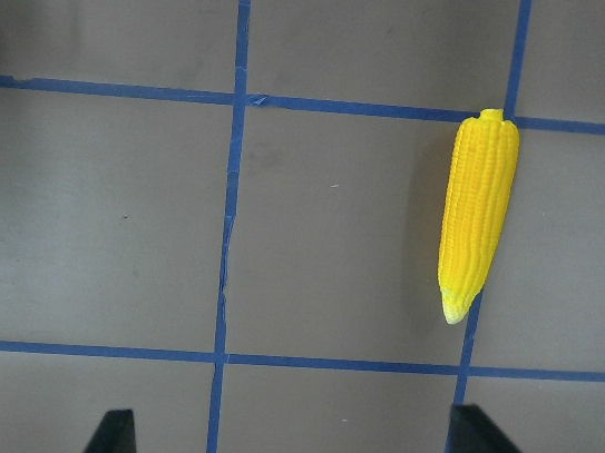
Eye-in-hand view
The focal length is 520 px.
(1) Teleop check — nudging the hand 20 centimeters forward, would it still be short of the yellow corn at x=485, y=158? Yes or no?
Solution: Yes
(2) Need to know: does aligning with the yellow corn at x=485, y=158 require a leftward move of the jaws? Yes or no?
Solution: No
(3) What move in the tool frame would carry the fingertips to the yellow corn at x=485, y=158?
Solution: Right 17.5 centimeters, up 9.1 centimeters, forward 26.9 centimeters
